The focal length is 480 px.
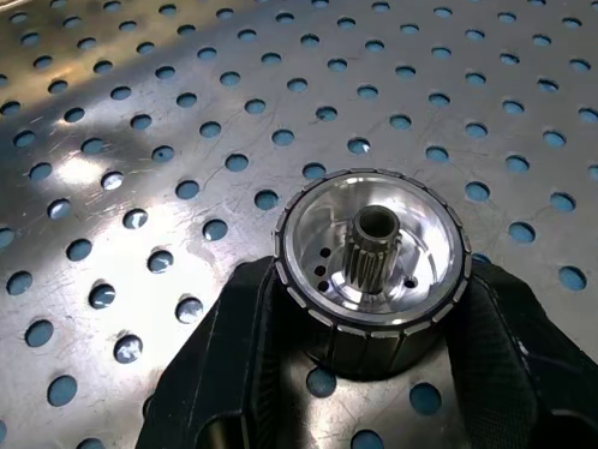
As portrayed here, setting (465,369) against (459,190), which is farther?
(459,190)

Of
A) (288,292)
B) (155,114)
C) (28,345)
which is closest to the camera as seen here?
(288,292)

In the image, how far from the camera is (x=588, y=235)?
11.1 centimetres

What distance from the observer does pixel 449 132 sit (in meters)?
0.129

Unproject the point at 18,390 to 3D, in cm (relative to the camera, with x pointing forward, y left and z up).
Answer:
(9.8, 5.8, -3.4)

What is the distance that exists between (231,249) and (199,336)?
0.043 meters

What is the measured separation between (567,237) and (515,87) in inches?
1.98

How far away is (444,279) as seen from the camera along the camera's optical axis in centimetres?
8.3

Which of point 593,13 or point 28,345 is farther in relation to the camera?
point 593,13

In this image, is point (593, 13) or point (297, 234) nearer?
point (297, 234)

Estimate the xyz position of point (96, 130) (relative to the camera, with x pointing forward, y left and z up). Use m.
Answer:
(0.136, 0.058, 0.027)

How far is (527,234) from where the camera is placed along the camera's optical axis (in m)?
0.113

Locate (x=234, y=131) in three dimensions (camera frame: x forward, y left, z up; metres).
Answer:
(0.132, 0.018, 0.026)

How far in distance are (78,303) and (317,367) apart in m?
0.056

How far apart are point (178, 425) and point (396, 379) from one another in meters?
0.051

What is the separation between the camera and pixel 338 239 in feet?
0.300

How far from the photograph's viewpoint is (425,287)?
8.4 centimetres

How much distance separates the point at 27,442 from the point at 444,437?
0.081m

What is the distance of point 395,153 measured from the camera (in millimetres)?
126

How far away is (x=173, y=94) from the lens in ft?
0.465

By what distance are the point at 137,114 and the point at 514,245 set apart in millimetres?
108

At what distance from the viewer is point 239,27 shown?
157 millimetres

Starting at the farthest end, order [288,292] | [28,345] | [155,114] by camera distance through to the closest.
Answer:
[155,114] → [28,345] → [288,292]
